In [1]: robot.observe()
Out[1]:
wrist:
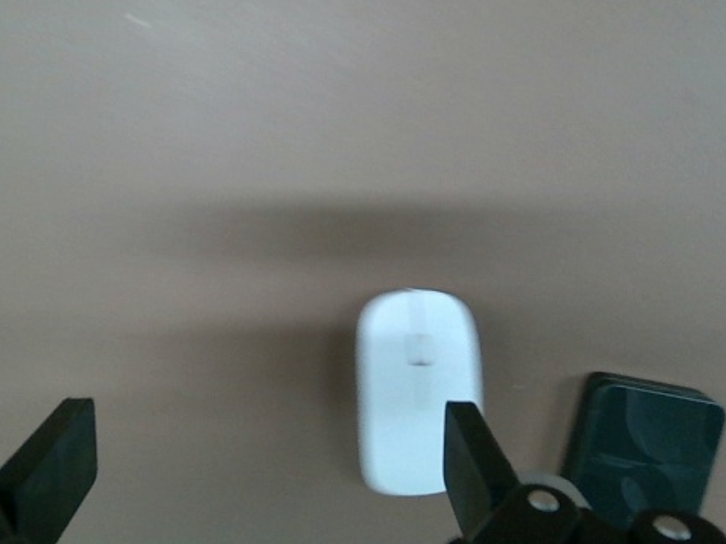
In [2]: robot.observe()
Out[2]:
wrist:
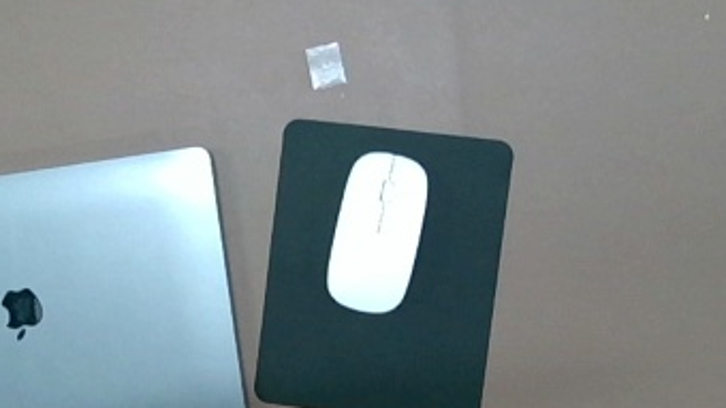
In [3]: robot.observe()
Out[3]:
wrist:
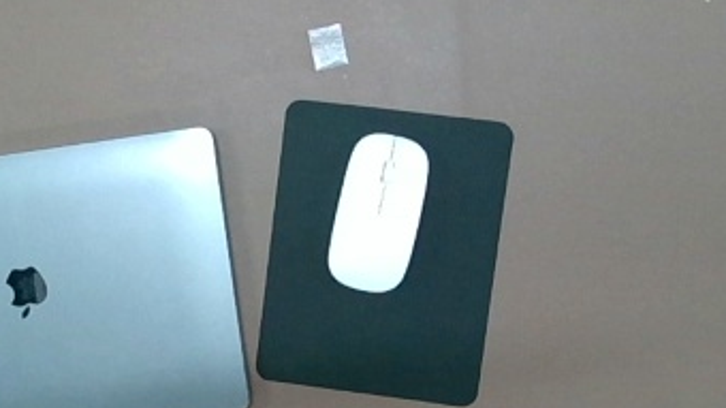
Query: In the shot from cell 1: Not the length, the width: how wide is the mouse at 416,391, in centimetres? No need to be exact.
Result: about 7 centimetres
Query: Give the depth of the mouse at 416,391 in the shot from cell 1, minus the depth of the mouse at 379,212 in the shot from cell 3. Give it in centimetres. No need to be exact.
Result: -28 centimetres
